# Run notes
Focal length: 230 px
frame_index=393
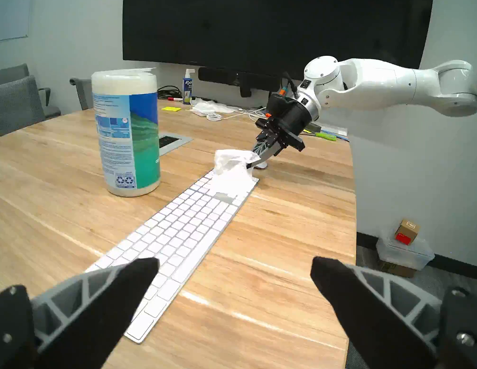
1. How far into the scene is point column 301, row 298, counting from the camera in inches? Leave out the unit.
10.8
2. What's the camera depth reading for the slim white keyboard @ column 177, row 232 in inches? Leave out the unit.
13.5
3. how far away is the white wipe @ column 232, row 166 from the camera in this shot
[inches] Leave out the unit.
20.2
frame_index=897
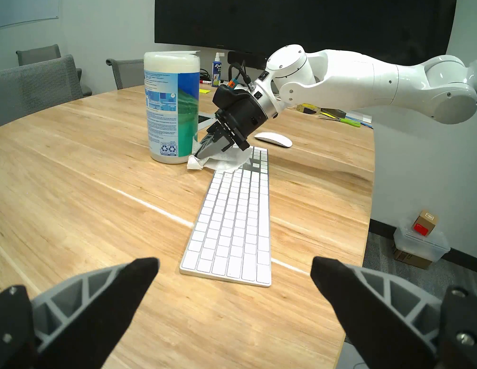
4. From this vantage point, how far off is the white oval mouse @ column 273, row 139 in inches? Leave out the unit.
26.1
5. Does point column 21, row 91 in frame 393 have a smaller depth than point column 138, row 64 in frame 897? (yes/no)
Yes
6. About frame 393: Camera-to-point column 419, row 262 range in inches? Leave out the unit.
49.7
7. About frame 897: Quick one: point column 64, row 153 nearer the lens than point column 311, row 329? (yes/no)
No
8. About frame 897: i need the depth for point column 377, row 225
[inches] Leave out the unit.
59.9
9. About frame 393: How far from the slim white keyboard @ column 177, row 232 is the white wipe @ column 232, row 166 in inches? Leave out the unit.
8.6
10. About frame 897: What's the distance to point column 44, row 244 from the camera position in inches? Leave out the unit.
10.8
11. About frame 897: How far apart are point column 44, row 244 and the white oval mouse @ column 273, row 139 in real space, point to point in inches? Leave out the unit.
22.6
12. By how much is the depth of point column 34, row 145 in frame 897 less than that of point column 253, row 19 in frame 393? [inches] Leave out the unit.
23.1
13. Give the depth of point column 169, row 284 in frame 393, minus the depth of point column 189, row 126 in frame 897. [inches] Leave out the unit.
-8.3
